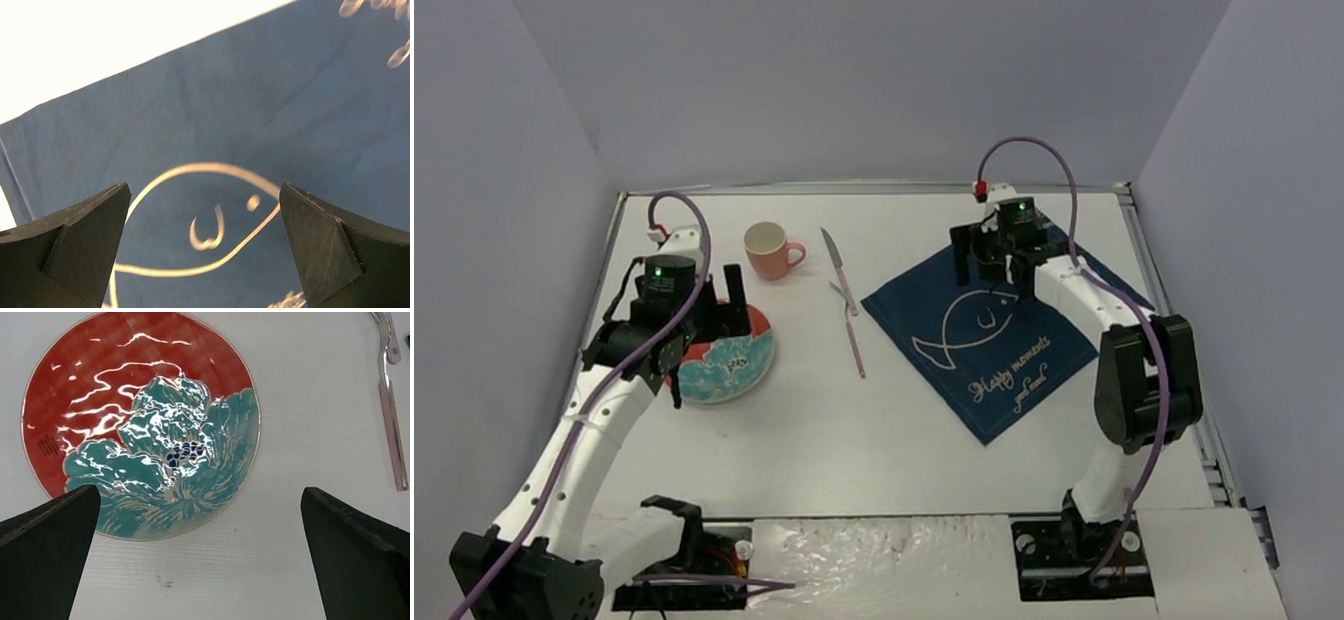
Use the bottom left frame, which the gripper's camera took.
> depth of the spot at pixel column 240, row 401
0.321 m.
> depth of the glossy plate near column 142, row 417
0.326 m.
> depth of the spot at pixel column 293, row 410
0.344 m.
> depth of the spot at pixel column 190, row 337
0.315 m.
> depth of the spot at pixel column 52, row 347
0.300 m.
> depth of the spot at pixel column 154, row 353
0.321 m.
